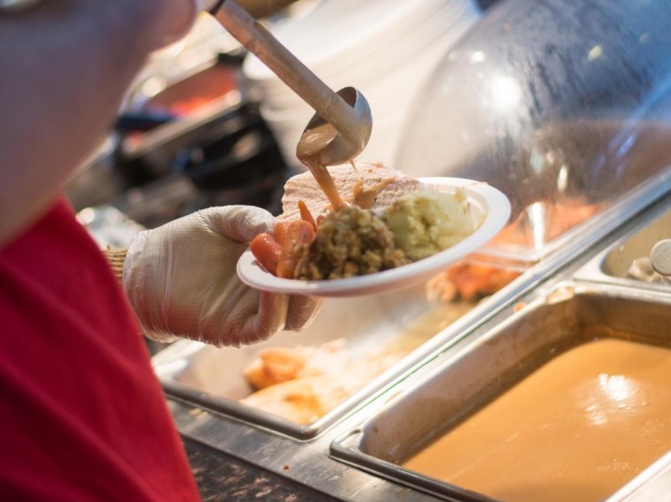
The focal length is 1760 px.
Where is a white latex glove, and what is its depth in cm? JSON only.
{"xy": [207, 279], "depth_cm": 141.8}
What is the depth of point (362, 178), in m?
1.33
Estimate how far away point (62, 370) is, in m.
1.09
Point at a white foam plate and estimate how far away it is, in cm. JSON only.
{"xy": [401, 274], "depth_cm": 123.5}
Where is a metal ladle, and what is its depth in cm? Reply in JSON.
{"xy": [303, 84], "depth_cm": 126.8}
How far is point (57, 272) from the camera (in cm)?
110.8
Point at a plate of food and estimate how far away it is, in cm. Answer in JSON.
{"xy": [371, 232], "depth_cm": 127.1}
